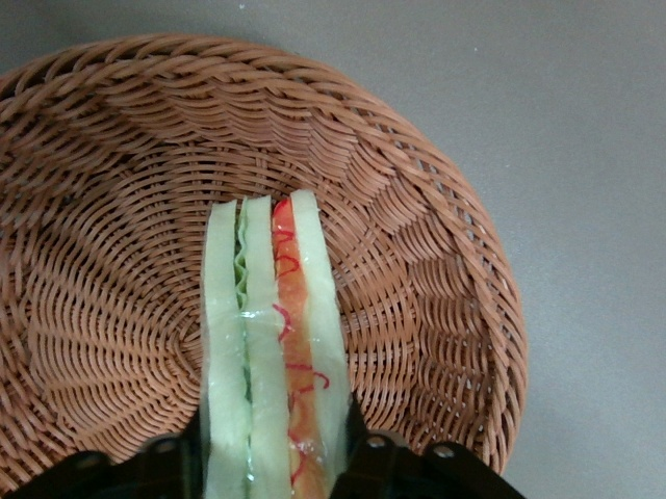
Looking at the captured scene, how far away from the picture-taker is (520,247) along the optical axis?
0.221m

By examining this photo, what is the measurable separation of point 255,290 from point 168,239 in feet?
0.273

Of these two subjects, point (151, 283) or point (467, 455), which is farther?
point (151, 283)

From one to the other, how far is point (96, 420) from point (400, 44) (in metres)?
0.262

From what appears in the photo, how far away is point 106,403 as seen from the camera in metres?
0.227

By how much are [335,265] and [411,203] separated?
54 millimetres

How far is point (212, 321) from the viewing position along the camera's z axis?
14.4 centimetres

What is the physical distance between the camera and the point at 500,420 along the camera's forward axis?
0.178m

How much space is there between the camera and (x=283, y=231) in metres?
0.163

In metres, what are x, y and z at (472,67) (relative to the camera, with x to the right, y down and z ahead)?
(0.069, -0.094, 0.202)

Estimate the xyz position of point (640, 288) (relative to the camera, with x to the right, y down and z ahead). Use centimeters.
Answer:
(17.2, 1.9, 22.6)

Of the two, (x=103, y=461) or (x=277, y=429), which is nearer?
(x=103, y=461)

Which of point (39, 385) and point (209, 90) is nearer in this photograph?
point (209, 90)

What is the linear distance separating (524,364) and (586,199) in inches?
4.02

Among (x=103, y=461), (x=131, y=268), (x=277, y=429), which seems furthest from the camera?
(x=131, y=268)

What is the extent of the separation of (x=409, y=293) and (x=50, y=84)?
17.9 centimetres

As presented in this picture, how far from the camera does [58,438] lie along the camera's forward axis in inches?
8.93

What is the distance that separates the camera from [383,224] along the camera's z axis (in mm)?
199

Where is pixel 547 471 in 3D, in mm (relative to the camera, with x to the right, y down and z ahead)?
(133, 136, 251)

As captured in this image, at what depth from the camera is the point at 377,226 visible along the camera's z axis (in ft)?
0.669

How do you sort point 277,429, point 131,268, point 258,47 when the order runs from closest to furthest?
point 277,429
point 258,47
point 131,268

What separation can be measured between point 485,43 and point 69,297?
0.250 metres

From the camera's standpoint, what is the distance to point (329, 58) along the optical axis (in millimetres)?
201
